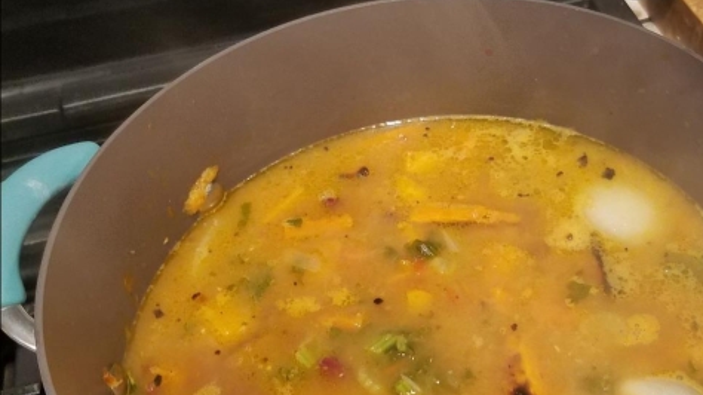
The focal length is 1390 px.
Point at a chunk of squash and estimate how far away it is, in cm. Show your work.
Location: (460, 214)
Endpoints: (411, 213), (519, 217)
Apparent size = sqrt((519 - 411)**2 + (217 - 213)**2) = 108 px
Actual size ~ 4.7 cm
Distance = focal length * actual size / apparent size = 1390 * 4.7 / 108 = 60.5 cm
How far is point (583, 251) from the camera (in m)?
0.58
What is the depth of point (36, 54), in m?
0.60
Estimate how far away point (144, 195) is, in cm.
56.8
